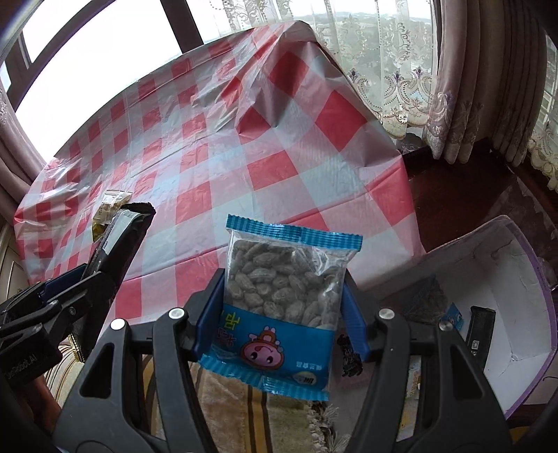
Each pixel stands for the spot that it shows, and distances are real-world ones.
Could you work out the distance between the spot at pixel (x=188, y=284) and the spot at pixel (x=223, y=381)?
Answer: Around 11.4 centimetres.
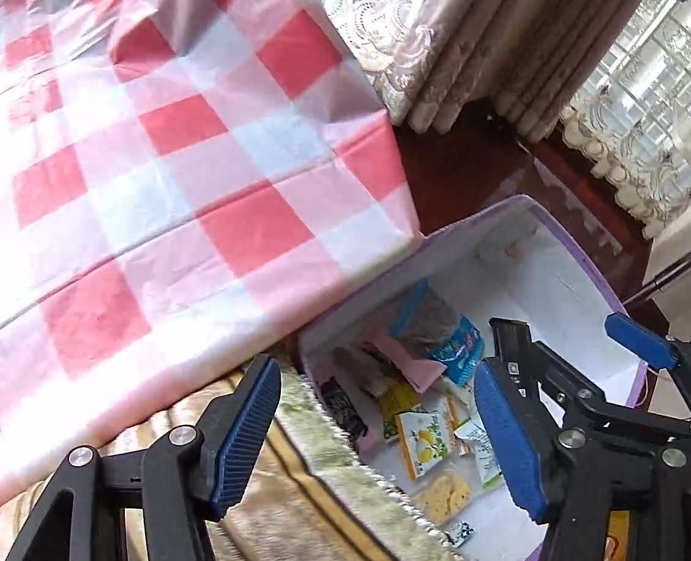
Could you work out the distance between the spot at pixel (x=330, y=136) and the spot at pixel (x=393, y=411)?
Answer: Around 23.6 centimetres.
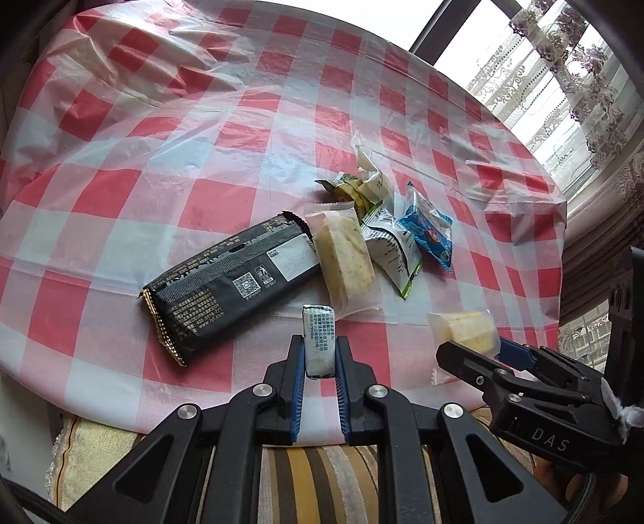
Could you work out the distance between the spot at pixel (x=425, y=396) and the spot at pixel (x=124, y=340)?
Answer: Around 22.1 centimetres.
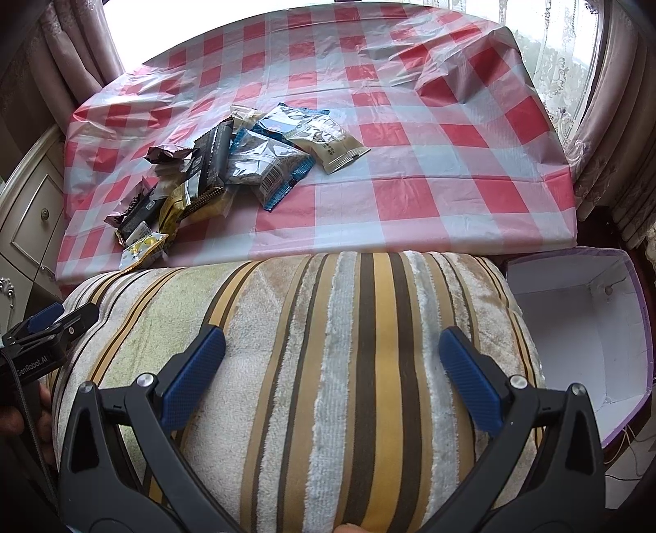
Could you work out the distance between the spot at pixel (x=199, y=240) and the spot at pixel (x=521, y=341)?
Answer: Around 27.8 centimetres.
